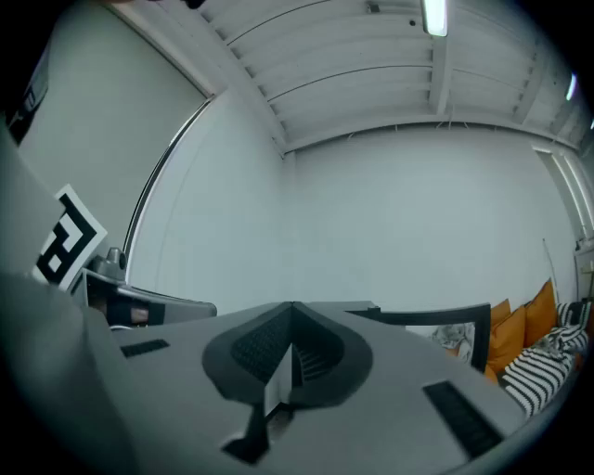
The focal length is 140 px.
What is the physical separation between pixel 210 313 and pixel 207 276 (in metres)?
0.588

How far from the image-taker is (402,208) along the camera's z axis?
3.014 feet

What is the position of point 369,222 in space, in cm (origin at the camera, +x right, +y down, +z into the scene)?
(56.6, -10.7, 100.7)

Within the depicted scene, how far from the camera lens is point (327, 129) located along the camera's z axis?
126.9 cm

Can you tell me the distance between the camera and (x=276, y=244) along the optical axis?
1166 mm

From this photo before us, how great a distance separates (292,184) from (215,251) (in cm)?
101.8

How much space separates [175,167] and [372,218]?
4.174ft

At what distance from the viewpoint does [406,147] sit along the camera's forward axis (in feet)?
3.299

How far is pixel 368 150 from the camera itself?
117.3 centimetres

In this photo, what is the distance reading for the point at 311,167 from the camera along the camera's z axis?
4.614 ft

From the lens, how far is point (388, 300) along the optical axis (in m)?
0.804

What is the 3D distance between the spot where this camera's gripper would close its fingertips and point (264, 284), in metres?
0.923

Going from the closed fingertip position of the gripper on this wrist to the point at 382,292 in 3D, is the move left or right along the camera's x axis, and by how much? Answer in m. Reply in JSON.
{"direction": "right", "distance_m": 0.599}

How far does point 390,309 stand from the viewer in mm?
781

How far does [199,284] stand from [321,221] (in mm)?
984

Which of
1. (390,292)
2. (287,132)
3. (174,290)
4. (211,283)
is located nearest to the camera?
(174,290)

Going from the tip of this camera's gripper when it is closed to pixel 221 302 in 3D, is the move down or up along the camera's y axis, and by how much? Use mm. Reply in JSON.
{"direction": "down", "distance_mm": 291}

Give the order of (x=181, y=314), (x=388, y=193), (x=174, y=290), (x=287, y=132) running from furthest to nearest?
(x=287, y=132) > (x=388, y=193) > (x=174, y=290) > (x=181, y=314)

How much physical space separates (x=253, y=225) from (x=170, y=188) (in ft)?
1.833

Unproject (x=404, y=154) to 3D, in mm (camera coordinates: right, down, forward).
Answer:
(1002, -760, 1004)

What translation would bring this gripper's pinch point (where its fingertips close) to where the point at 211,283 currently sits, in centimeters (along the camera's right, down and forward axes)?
(-41.0, 17.9, 49.8)

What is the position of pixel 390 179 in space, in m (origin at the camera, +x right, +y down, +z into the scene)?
(0.797, -0.482, 1.015)

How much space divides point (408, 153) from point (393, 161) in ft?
0.664

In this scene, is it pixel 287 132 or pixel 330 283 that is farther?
pixel 287 132

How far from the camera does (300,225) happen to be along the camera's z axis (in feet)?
4.147

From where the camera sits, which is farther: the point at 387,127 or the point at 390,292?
the point at 387,127

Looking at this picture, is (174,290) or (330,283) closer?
(174,290)
